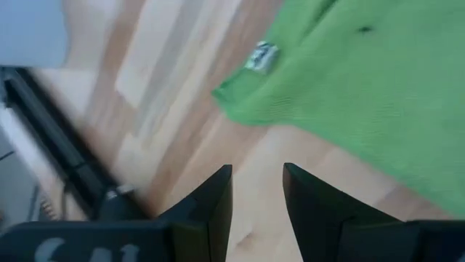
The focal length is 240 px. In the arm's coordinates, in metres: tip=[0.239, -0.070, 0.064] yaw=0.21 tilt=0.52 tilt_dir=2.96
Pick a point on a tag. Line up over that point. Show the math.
Tag: pixel (260, 55)
Going straight down, the gripper lands at: (296, 145)
Offset right in the picture ≈ -0.027 m
Offset up in the picture ≈ 0.066 m
Picture right, in the arm's axes = (cos(yaw), sin(yaw)) = (cos(0.21), sin(0.21)) = (0.978, 0.208)
Picture up, in the arm's axes = (-sin(yaw), cos(yaw)) = (-0.208, 0.978)
Move = offset right × picture right + offset up × picture up = -0.027 × (0.978, 0.208) + 0.066 × (-0.208, 0.978) = (-0.040, 0.059) m
Target = tip + move = (0.239, -0.070) + (-0.040, 0.059) = (0.199, -0.011) m
Length of the move = √((-0.040)² + 0.059²) = 0.071 m
Lined up to begin with (within 0.02 m)? 0.071 ≥ 0.02, so no
